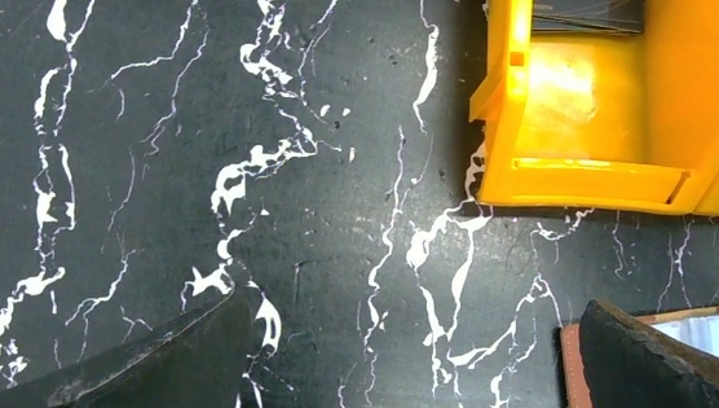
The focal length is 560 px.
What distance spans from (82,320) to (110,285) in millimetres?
22

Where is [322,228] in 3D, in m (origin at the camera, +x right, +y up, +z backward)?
(-0.019, -0.014, -0.305)

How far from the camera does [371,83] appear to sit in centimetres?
32.0

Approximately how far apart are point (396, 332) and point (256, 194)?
10.5 centimetres

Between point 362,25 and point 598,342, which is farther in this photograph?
point 362,25

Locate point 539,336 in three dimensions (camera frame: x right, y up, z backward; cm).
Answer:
(10.1, -7.4, -30.1)

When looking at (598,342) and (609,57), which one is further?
(609,57)

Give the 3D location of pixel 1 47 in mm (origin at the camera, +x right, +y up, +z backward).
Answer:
(-183, 80, -313)

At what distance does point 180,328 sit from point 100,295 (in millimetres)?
198

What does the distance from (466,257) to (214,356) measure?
0.202m

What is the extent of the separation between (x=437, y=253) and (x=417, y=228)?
0.018 meters

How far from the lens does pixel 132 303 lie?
295 millimetres

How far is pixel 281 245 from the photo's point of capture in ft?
0.994

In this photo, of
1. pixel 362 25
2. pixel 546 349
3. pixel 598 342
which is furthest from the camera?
pixel 362 25

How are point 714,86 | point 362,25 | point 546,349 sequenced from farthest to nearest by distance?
point 362,25
point 546,349
point 714,86

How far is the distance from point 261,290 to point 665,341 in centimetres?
22.6

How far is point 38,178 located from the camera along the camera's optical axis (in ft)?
0.993

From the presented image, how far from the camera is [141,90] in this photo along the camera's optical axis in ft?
1.027

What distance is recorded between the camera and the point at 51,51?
0.314 meters

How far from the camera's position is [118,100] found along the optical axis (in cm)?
31.1

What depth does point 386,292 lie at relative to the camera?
0.989 ft

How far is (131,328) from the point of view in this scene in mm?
293

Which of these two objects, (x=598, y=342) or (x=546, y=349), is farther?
(x=546, y=349)
